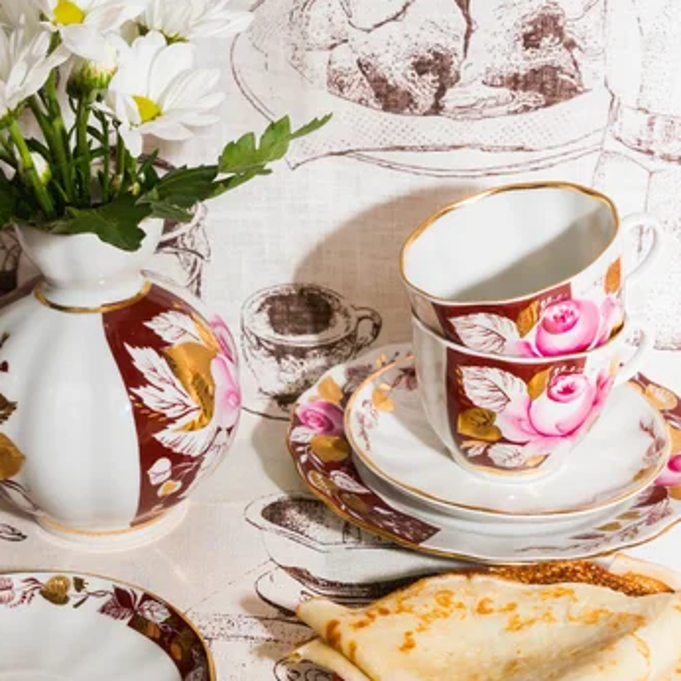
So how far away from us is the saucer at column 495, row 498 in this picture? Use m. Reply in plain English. From the viewpoint of this photo, the saucer at column 495, row 498 is 0.869 m away.
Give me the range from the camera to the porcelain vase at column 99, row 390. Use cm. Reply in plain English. The porcelain vase at column 99, row 390 lies at roughly 84.0 cm from the camera.
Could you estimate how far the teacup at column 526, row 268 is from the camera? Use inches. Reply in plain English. The distance between the lens and the teacup at column 526, row 268 is 36.0 in.
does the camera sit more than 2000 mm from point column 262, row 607 No.
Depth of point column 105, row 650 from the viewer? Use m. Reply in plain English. Point column 105, row 650 has a depth from the camera of 0.809 m.
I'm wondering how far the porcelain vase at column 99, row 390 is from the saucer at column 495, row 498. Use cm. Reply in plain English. The straight-line distance between the saucer at column 495, row 498 and the porcelain vase at column 99, row 390 is 17.6 cm.
